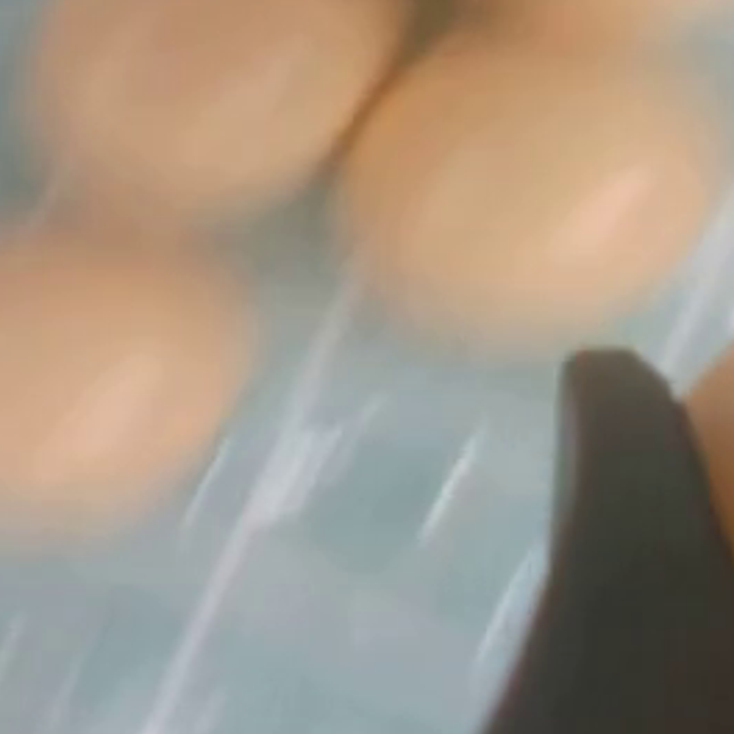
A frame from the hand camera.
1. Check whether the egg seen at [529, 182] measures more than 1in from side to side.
Yes.
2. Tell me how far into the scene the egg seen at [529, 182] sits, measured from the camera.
About 224mm.
